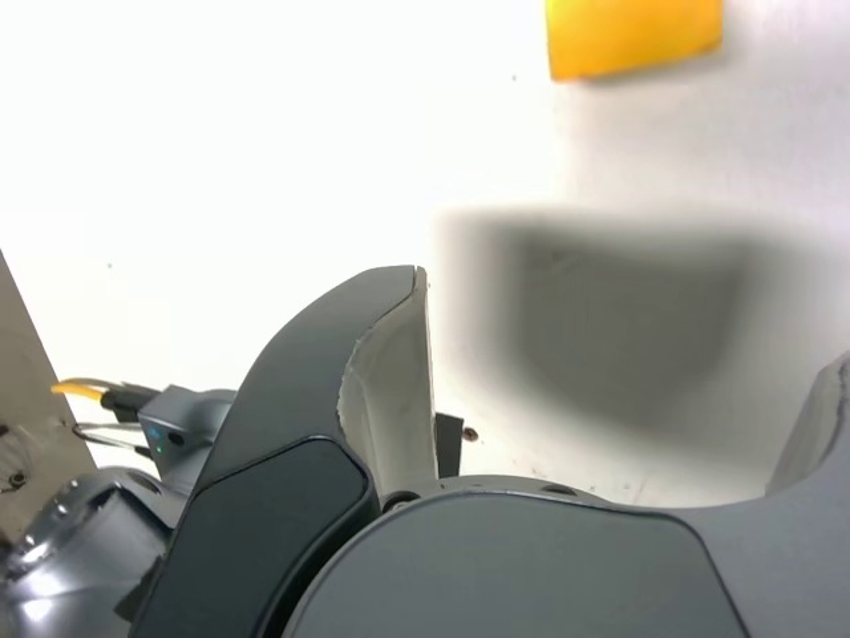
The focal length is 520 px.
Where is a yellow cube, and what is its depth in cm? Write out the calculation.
Position in the image: (636, 35)
Edges: (546, 40), (721, 40)
Apparent span = 721 - 546 = 175 px
Physical span: about 4.1 cm
Depth = focal length * physical span / apparent span = 520 * 4.1 / 175 = 12.2 cm
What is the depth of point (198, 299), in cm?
28.2
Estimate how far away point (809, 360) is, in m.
0.195
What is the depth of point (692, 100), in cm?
16.4
